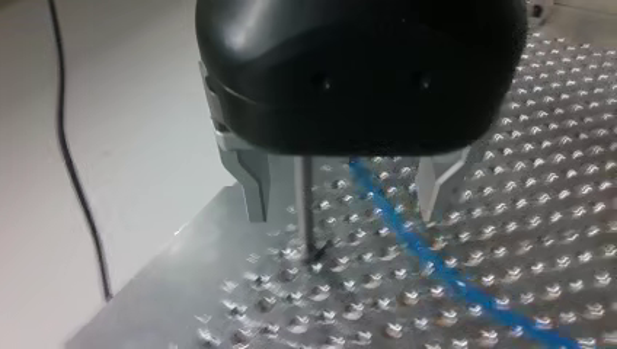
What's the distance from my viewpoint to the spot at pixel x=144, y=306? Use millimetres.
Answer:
Approx. 227 mm.
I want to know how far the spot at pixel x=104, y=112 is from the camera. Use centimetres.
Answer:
Approx. 35.1 cm.
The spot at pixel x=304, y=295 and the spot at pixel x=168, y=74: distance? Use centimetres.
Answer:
Approx. 24.9 cm.
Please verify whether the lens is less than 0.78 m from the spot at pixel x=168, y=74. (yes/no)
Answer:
Yes.
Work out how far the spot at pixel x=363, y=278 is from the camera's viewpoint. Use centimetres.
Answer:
Approx. 23.4 cm.
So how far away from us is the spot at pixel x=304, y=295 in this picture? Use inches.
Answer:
Approx. 9.0 in.
